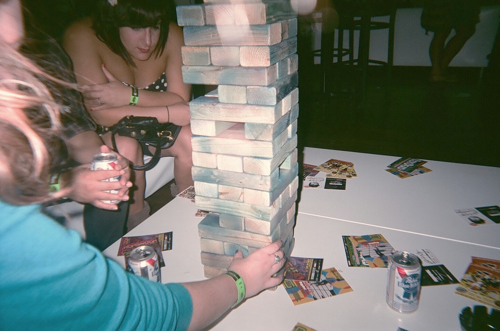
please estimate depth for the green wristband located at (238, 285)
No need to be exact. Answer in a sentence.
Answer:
The green wristband located at (238, 285) has a depth from the camera of 35 in.
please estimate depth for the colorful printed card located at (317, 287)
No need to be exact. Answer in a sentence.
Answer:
The colorful printed card located at (317, 287) has a depth from the camera of 39 in.
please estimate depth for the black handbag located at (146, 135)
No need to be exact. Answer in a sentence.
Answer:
The black handbag located at (146, 135) has a depth from the camera of 67 in.
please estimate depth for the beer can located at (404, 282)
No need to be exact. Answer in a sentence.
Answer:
The beer can located at (404, 282) has a depth from the camera of 35 in.
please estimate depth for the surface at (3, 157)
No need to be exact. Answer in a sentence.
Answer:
The surface at (3, 157) has a depth from the camera of 25 in.
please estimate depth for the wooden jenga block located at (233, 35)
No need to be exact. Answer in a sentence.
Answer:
The wooden jenga block located at (233, 35) has a depth from the camera of 34 in.
